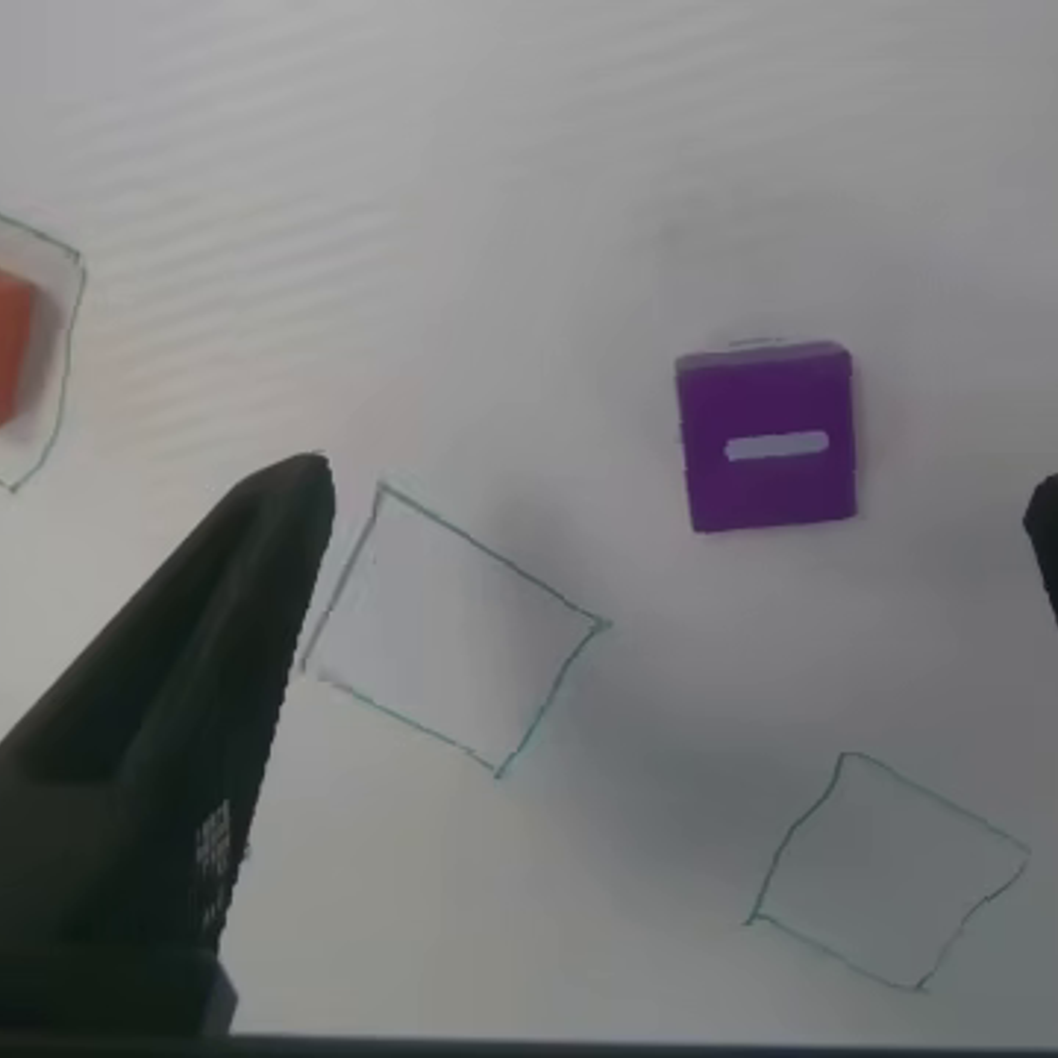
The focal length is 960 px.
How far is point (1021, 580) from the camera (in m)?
0.189
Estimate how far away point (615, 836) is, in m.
0.211
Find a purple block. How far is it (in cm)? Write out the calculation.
Position in the image: (765, 398)
Edge pixels: (761, 347), (777, 525)
Apparent span = sqrt((777 - 761)**2 + (525 - 347)**2) = 179 px
Physical span ~ 3.2 cm
Depth = focal length * physical span / apparent span = 960 * 3.2 / 179 = 17.2 cm
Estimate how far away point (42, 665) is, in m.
0.202
